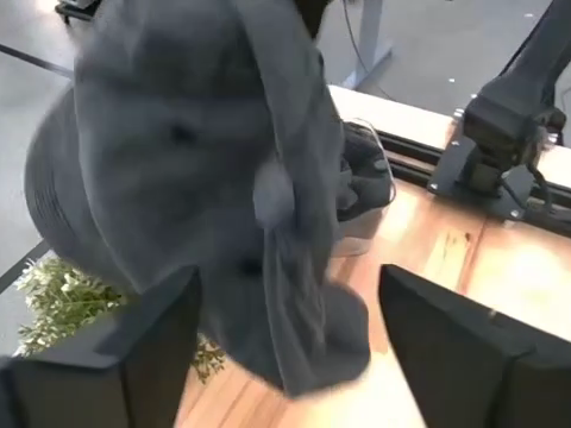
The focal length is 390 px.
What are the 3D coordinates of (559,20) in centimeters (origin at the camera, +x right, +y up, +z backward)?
(27.8, 19.7, -41.2)

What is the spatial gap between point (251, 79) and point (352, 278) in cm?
42.8

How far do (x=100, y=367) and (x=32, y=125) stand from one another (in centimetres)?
262.1

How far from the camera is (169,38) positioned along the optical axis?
109 mm

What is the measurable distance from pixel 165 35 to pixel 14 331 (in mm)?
1646

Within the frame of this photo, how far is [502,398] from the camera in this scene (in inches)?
2.49

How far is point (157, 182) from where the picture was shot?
12.7cm

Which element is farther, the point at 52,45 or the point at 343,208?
the point at 52,45

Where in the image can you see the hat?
(207, 178)

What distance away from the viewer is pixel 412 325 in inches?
3.53

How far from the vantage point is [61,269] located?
0.928 feet

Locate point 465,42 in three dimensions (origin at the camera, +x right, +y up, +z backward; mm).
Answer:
(1139, 1093, -2528)

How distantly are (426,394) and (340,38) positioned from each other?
2.779m

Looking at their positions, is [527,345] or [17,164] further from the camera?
[17,164]

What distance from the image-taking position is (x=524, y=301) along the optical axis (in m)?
0.485

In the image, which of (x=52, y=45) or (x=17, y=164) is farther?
(x=52, y=45)

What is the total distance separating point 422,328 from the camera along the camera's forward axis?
0.280 ft

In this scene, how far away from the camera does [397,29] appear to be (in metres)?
2.666
